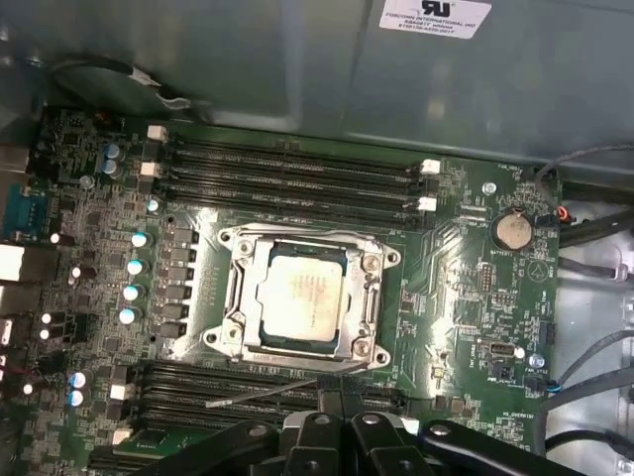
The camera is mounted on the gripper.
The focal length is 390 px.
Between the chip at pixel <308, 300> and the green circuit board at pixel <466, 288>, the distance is 0.091 meters.
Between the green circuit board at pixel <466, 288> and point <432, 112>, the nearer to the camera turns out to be point <432, 112>.
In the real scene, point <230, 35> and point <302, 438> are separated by 0.139 meters, point to point.
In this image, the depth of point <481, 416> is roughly 0.218 meters.
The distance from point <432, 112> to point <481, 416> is 0.167 meters.
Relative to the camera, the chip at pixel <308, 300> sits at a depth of 0.212 meters.
